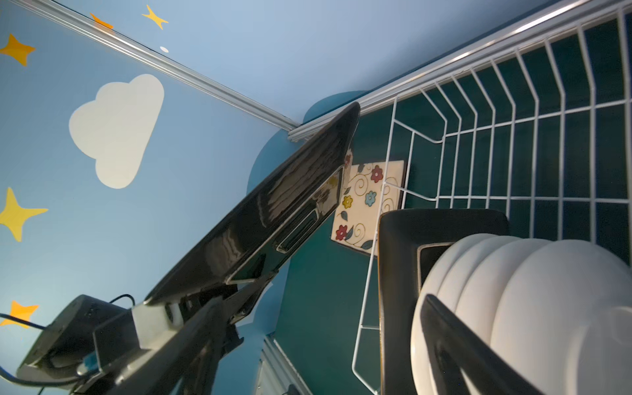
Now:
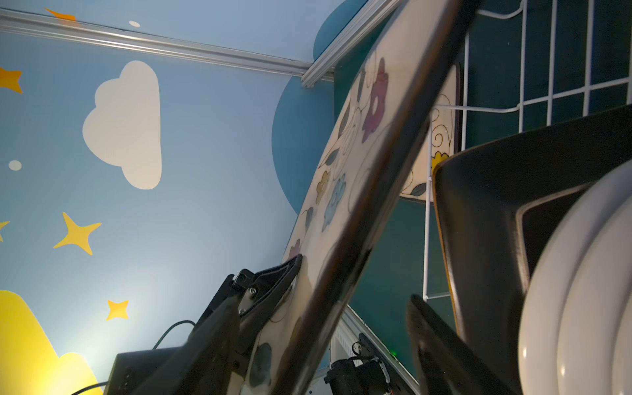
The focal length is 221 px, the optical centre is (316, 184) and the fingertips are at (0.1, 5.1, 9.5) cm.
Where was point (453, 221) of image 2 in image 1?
[386, 250]
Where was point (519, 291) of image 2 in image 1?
[415, 298]
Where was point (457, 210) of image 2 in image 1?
[389, 242]
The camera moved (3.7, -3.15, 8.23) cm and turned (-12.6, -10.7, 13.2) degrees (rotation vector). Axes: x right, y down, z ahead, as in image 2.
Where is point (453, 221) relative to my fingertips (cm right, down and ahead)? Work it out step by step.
Match in image 1: (386, 250)
Lens distortion: small, but non-square pixels can throw off triangulation
Depth ≈ 13.4 cm
Right of the camera = (x - centre x) · depth / focal length = (453 - 316) · 13.4 / 221 = 8.3 cm
Down from the camera = (y - centre y) · depth / focal length = (221 - 184) · 13.4 / 221 = 2.2 cm
From the fingertips = (right, down, depth) - fingertips = (8.3, 2.2, 13.4) - (0.1, 5.1, 9.5) = (8.2, -2.9, 3.9) cm
If I closed now, would that point be between the fingertips? no
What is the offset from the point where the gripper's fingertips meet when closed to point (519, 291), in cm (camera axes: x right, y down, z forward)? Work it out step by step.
Match in image 1: (415, 298)
Lens distortion: small, but non-square pixels can throw off triangulation
Depth ≈ 12.9 cm
Right of the camera ≈ 11.9 cm
Down from the camera ≈ 5.9 cm
From the fingertips = (right, down, depth) - fingertips = (11.9, 5.9, 12.9) - (0.1, 5.1, 9.5) = (11.8, 0.8, 3.4) cm
If I closed now, would that point be between the fingertips? no
